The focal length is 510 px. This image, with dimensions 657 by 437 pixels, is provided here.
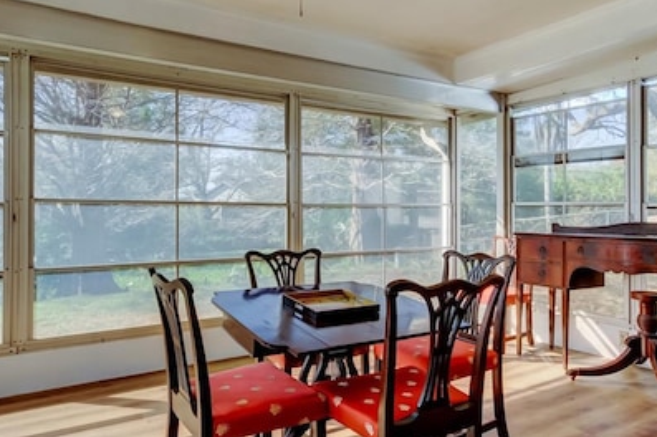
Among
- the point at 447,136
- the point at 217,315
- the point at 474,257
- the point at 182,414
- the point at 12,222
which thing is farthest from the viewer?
the point at 447,136

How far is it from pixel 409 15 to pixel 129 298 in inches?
114

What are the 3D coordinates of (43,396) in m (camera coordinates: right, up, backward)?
(-1.78, -1.11, -3.31)

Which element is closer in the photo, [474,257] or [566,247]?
[474,257]

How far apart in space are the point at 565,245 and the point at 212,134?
2.76 metres

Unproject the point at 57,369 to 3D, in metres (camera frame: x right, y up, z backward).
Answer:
(-1.77, -0.98, -3.44)

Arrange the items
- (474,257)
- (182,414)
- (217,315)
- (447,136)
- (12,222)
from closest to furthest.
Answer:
(182,414)
(474,257)
(12,222)
(217,315)
(447,136)

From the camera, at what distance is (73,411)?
3.06 meters

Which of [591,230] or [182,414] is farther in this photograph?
[591,230]

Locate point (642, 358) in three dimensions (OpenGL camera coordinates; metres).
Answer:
(2.12, -0.94, -3.47)

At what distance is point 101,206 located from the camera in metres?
3.63

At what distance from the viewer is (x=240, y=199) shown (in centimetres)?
414

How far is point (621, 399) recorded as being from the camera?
318 centimetres

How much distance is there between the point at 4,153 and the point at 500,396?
129 inches

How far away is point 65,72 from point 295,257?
2.01 metres

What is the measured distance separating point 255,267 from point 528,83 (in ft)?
9.62

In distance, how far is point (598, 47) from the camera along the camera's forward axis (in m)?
3.53

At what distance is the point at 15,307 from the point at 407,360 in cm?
252

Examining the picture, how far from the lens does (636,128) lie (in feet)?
12.6

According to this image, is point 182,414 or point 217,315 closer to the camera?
point 182,414

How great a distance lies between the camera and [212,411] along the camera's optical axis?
5.98 ft

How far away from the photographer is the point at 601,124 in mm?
4099

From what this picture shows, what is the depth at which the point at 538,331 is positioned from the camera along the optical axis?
460 centimetres
